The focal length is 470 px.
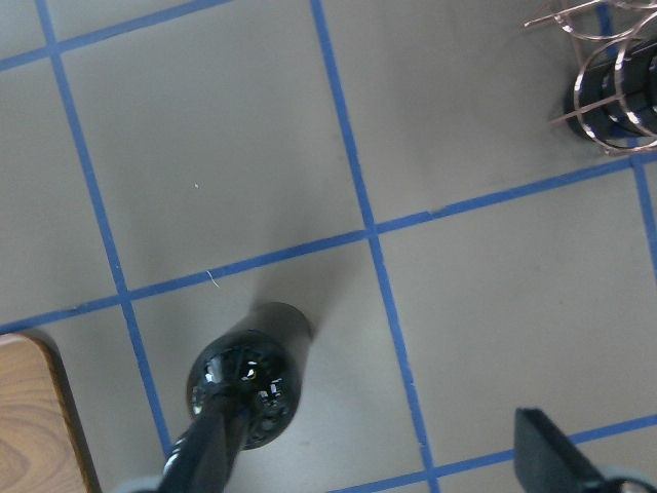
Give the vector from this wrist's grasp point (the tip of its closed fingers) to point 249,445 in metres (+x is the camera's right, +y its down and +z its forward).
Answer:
(-0.061, 0.059, 0.119)

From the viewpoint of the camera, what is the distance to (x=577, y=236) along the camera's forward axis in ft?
1.415

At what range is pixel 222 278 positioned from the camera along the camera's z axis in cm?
44.6

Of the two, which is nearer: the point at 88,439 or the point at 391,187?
the point at 391,187

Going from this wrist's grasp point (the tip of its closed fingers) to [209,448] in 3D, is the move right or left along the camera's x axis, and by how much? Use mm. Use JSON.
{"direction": "left", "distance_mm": 44}

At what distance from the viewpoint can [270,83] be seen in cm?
43.1

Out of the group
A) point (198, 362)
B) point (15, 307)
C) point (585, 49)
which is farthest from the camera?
point (15, 307)

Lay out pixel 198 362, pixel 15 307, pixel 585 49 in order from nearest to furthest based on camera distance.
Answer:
pixel 198 362 < pixel 585 49 < pixel 15 307

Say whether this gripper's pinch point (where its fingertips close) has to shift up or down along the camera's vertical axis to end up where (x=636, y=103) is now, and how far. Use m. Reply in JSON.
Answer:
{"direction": "up", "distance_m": 0.151}

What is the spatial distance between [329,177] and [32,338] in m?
0.324

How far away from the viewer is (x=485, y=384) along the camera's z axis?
1.457 ft

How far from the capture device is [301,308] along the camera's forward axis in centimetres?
44.5

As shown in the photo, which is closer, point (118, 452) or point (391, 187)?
point (391, 187)

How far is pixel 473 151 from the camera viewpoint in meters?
0.429

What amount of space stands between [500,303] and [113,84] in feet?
1.345

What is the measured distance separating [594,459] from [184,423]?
393 millimetres

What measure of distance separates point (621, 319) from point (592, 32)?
10.25 inches

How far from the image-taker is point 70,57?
1.429 feet

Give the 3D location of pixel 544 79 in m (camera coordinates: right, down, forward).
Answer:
(0.187, -0.146, 0.422)

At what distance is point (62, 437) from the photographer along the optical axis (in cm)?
46.1

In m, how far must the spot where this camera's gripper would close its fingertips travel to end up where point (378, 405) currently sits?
0.305

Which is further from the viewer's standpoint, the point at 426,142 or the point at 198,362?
the point at 426,142

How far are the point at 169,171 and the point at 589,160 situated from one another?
0.383 metres

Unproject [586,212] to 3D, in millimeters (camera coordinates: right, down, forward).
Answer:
(228, -28, 429)

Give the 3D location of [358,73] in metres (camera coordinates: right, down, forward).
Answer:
(0.022, -0.153, 0.427)

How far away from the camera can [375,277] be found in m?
0.440

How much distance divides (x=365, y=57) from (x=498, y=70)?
0.389ft
